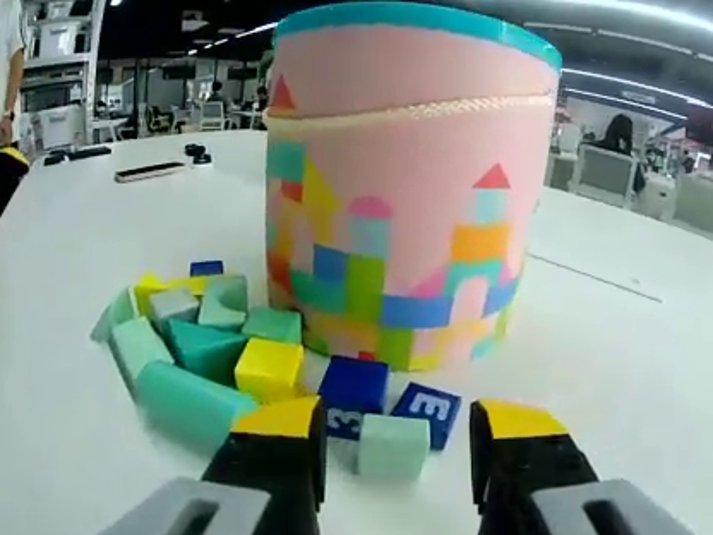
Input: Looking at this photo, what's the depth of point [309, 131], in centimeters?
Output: About 16.9 centimeters.
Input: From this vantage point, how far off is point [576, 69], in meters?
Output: About 4.384 meters.
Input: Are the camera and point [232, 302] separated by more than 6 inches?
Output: Yep.
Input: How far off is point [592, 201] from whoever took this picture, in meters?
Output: About 0.799 meters.
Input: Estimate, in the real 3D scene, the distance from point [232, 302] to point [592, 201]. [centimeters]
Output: About 92.9 centimeters.
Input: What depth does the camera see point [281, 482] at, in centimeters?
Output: About 6.6 centimeters.
